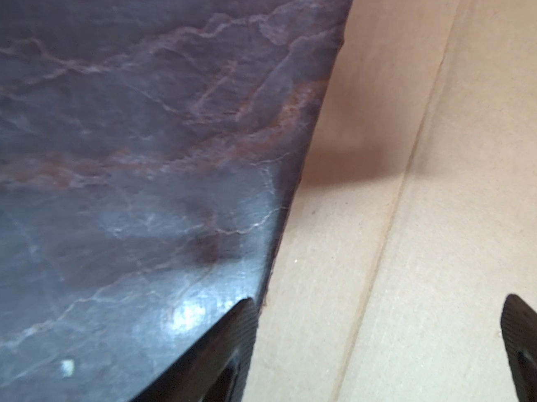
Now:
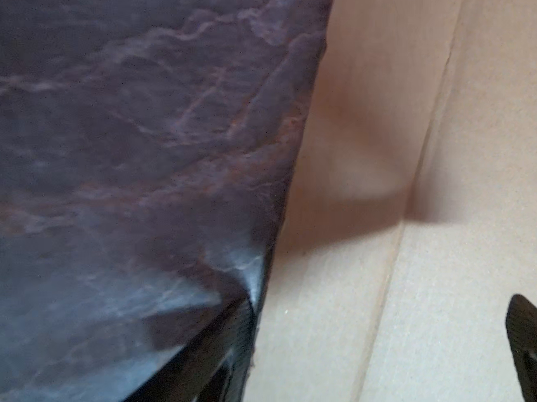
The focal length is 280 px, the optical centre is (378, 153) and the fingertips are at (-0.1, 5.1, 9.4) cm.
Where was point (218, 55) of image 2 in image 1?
[231, 50]
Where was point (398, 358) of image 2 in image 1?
[388, 320]
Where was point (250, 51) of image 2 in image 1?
[257, 48]
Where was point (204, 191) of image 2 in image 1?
[215, 163]
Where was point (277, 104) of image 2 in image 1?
[278, 93]
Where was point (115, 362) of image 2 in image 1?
[133, 306]
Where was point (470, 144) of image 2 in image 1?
[458, 135]
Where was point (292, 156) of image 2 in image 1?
[293, 137]
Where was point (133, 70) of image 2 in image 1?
[163, 60]
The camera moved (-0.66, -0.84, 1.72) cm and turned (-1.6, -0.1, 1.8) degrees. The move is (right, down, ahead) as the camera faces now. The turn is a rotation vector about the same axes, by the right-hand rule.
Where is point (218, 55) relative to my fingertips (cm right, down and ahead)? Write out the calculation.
Same point in image 1: (231, 50)
Lens distortion: small
Corrected for the turn = (231, 50) rotated by (1.6, 0.1, -1.8) degrees = (227, 46)
Shift in x = 227 − 218 = 9 px, too small to triangulate
Depth ≈ 8.1 cm
Right of the camera ≈ -4.7 cm
Down from the camera ≈ -2.7 cm
Offset = (right, down, depth) − fingertips = (-4.7, -2.7, 8.1) − (-0.1, 5.1, 9.4) = (-4.6, -7.8, -1.3) cm
Between the fingers? no
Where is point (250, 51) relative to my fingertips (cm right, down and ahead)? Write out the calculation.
Same point in image 1: (257, 48)
Lens distortion: small
Corrected for the turn = (257, 48) rotated by (1.6, 0.1, -1.8) degrees = (253, 43)
Shift in y = 43 − 51 = -8 px, too small to triangulate
Depth ≈ 8.4 cm
Right of the camera ≈ -3.9 cm
Down from the camera ≈ -2.9 cm
Offset = (right, down, depth) − fingertips = (-3.9, -2.9, 8.4) − (-0.1, 5.1, 9.4) = (-3.8, -8.0, -1.0) cm
Between the fingers? no
